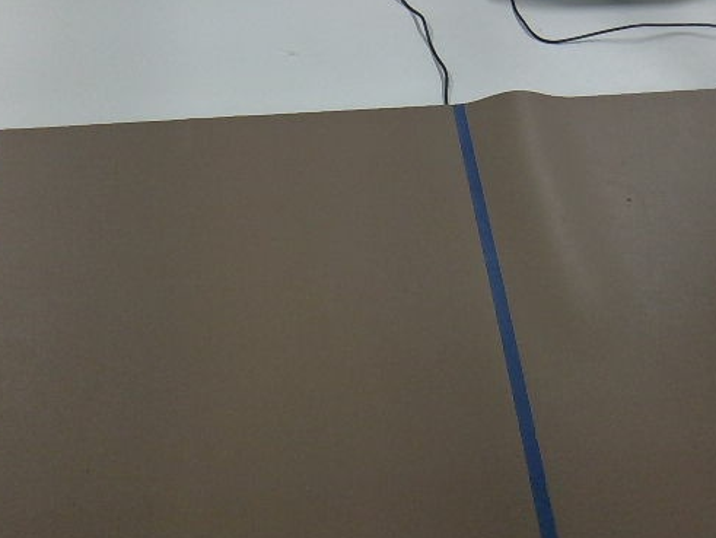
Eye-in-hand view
does the camera sit more than 2000mm from pixel x=296, y=16
(Y/N) N
What distance is there between pixel x=296, y=16 and pixel x=451, y=108? A rough figure will do. 320mm
In this image, is pixel x=451, y=108 over 330mm away from the camera? (Y/N) Y
Pixel x=35, y=368 closer than 300mm to the lens? (Y/N) N
From where the camera stands, is pixel x=78, y=496 or pixel x=464, y=247 closer? pixel x=78, y=496
How far into the scene is pixel x=645, y=190, counting from the camera? A rough figure will do. 540mm
How far away does pixel x=104, y=215 sit from the point where this was shot? A rough figure will do. 535mm
